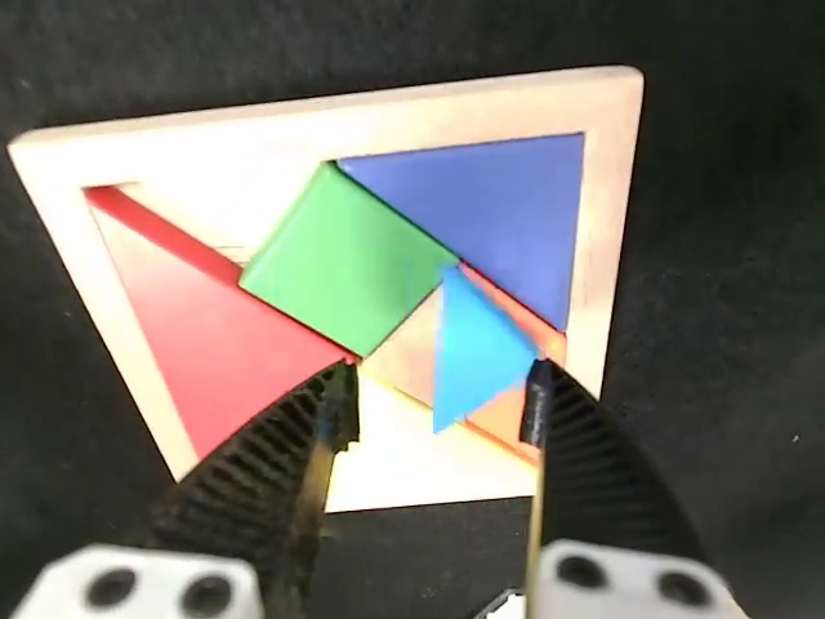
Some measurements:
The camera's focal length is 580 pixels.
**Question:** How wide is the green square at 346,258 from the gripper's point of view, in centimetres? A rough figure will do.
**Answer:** around 4 centimetres

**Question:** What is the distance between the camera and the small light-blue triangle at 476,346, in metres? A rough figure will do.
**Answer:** around 0.14 metres

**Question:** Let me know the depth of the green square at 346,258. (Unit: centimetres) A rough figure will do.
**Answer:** around 13 centimetres

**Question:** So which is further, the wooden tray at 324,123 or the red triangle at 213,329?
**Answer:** the red triangle

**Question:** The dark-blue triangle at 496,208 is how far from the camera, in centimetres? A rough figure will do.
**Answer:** around 13 centimetres

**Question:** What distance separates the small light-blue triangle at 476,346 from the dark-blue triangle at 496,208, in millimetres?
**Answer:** around 34 millimetres

